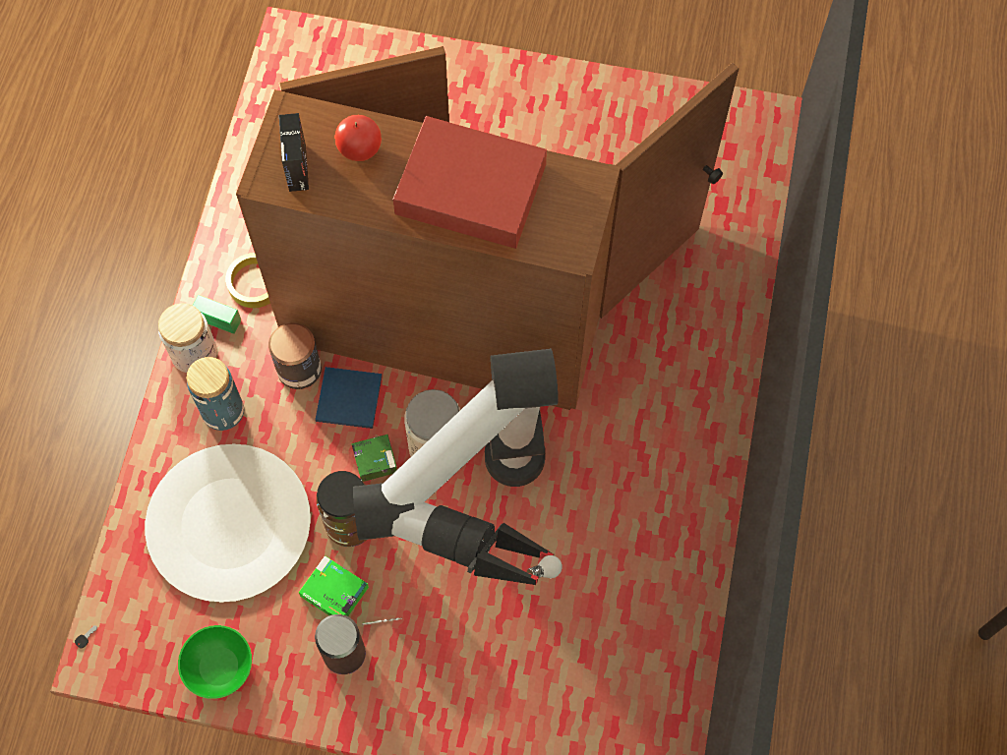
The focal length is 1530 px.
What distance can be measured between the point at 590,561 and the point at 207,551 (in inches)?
23.88

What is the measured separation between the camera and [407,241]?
6.929 ft

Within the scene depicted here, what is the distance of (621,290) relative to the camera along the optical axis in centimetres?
255.5

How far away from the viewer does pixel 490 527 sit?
2.064 metres

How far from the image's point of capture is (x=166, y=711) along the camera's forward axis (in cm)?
232.9

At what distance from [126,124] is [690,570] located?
1974mm

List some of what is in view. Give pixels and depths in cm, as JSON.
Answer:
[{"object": "jar", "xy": [186, 335], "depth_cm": 244.3}, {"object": "plate", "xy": [227, 523], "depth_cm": 244.2}]

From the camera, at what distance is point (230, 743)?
10.211 ft

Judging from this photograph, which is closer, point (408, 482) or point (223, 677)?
point (408, 482)

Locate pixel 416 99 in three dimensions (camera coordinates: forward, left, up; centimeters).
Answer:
(230.0, 13.1, 41.8)

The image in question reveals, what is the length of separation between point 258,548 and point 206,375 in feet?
0.944

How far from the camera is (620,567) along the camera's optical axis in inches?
95.23

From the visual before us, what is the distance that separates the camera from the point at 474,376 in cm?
249.4

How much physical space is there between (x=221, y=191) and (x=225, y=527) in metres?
0.619

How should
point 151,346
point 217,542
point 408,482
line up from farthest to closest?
point 151,346
point 217,542
point 408,482

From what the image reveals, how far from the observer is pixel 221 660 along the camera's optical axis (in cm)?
235.6

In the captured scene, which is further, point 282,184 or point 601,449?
point 601,449

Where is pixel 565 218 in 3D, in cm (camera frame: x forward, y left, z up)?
(210.7, -8.6, 21.9)
